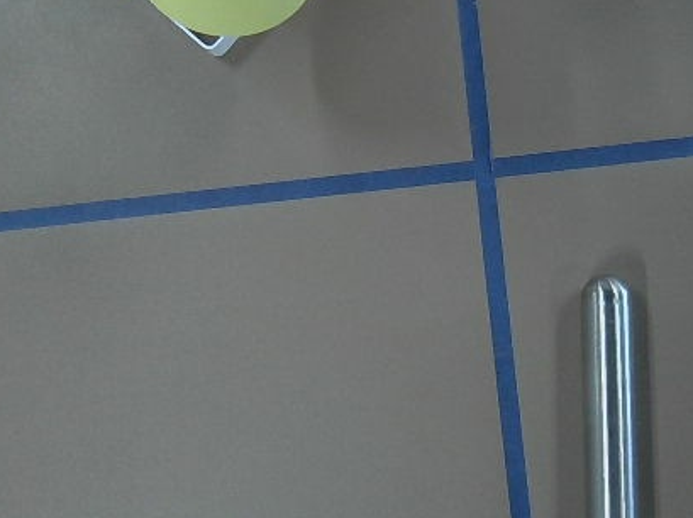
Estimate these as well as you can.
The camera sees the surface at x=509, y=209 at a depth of 38.9 cm.
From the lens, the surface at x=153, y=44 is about 41.5 cm away.
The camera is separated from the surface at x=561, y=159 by 38.6 cm.
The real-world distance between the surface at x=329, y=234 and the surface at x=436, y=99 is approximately 8.7 cm.
